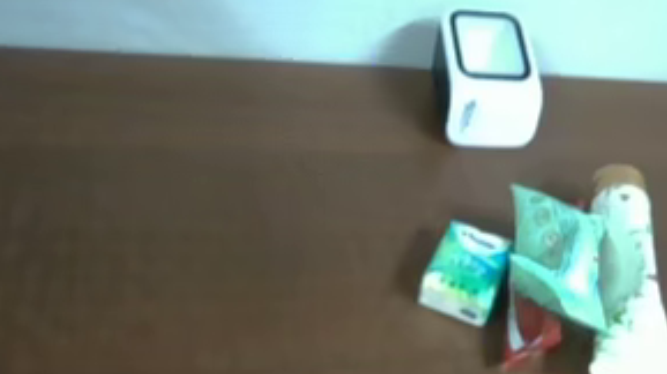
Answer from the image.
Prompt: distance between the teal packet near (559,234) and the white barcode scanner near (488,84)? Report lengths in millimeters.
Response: 193 mm.

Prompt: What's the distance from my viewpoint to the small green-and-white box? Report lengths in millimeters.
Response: 543 mm.

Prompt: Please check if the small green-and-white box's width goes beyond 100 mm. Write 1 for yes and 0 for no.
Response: 0

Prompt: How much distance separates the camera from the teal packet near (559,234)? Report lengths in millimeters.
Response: 553 mm.

